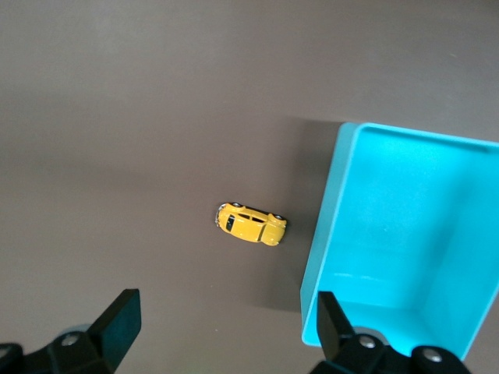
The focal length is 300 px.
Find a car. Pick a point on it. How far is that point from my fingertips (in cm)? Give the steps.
Where the fingertips would meet: pixel (231, 298), depth ≈ 16.4 cm
Car: pixel (253, 225), depth ≈ 45.0 cm
Ahead = object depth - fingertip depth = 45.0 - 16.4 = 28.6 cm
Right of the fingertips ≈ 1.4 cm
Down from the fingertips ≈ -0.4 cm
Total distance = √(ahead² + right² + down²) = √(28.6² + 1.4² + (-0.4)²) = 28.6 cm
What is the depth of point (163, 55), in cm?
41.4
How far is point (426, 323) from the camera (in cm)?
48.8
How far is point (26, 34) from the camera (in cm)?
41.0
